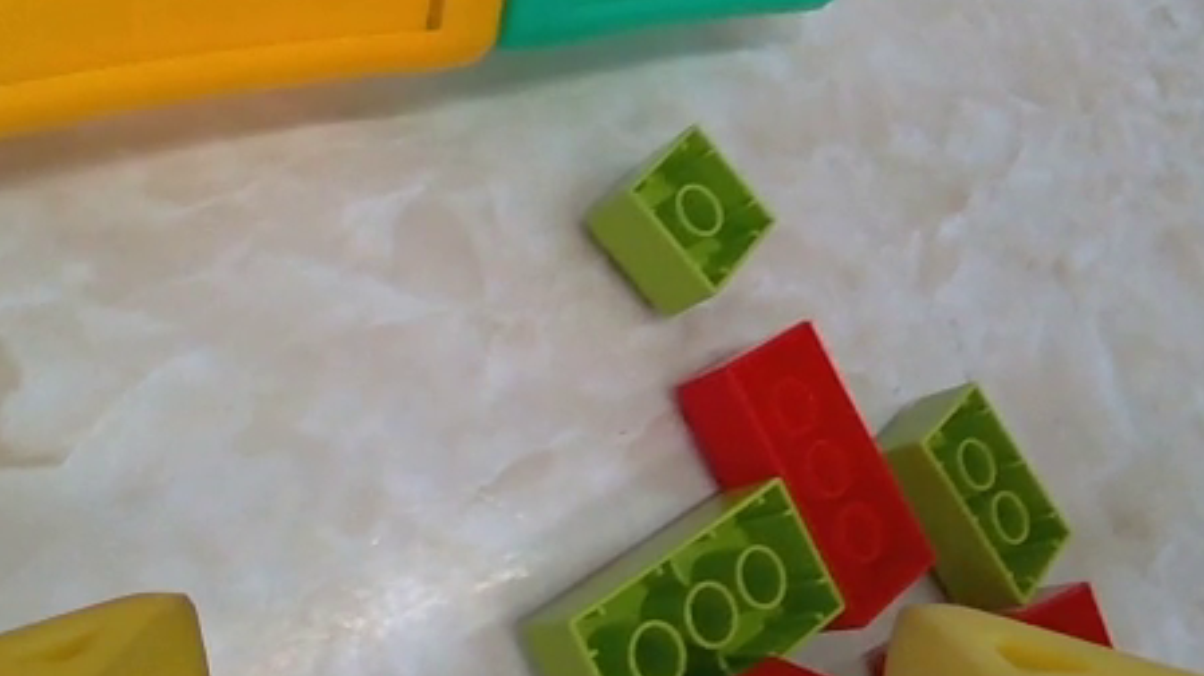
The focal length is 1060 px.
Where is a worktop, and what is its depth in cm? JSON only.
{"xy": [315, 315], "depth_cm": 21.4}
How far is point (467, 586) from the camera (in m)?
0.21
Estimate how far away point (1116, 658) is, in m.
0.08
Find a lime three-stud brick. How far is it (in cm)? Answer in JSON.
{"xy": [685, 623], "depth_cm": 20.5}
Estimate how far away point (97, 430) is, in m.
0.18
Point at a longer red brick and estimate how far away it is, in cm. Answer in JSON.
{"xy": [803, 470], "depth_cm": 23.7}
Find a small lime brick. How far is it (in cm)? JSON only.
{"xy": [682, 215], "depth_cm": 24.5}
